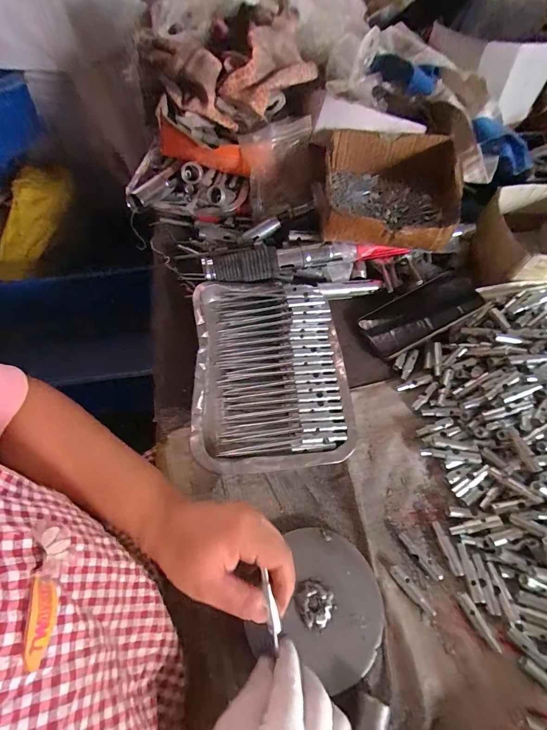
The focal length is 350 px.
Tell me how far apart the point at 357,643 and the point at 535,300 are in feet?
1.50

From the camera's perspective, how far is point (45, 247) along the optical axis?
3.049 ft

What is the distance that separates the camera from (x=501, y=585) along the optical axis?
351 millimetres

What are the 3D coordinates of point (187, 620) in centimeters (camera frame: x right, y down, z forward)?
(-8.4, 25.1, 34.9)

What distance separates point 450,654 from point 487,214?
1.811 feet

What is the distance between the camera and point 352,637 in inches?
12.52

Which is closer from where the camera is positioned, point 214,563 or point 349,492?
point 214,563

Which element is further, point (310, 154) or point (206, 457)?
point (310, 154)

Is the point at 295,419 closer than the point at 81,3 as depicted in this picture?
Yes

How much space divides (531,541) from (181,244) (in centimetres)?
57.8

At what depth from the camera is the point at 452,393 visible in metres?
0.45

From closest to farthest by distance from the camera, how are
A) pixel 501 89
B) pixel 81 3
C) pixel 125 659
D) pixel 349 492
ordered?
pixel 125 659 → pixel 349 492 → pixel 501 89 → pixel 81 3

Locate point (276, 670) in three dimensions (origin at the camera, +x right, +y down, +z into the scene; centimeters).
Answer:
(0.2, 22.4, 26.0)

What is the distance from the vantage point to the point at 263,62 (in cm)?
51.9

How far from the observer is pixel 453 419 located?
1.436 feet

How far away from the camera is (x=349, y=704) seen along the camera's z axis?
0.29m

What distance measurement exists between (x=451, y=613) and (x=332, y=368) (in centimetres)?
27.2

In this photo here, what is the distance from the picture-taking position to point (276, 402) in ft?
1.38

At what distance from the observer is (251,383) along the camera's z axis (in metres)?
0.44

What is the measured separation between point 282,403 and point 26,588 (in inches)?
11.01

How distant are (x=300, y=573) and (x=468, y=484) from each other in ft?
0.69

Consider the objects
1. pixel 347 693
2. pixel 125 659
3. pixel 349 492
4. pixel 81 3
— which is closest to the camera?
pixel 125 659

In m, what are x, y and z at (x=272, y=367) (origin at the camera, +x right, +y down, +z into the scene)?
(-0.001, 0.003, 0.445)
